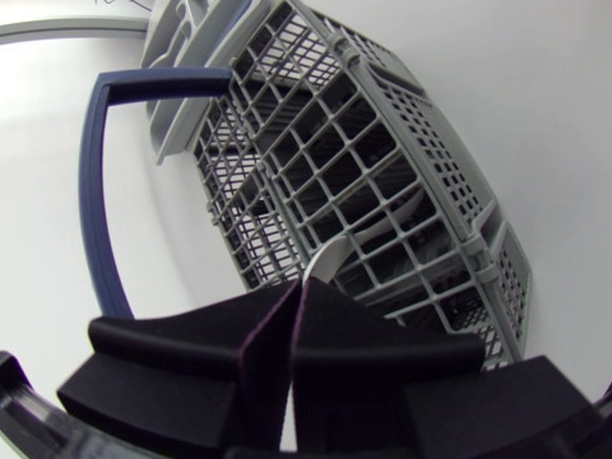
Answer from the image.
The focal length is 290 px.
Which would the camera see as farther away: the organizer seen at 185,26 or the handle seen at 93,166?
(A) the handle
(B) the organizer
B
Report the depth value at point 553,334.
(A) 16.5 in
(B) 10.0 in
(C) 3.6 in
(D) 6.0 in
D
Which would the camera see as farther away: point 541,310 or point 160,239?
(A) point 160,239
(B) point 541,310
A
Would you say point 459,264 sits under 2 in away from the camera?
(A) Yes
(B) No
B
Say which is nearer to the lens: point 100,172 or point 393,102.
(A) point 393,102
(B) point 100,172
B
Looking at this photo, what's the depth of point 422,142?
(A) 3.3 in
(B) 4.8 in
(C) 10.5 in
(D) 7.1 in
B
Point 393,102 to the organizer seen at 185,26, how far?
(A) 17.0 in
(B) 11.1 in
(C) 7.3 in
A
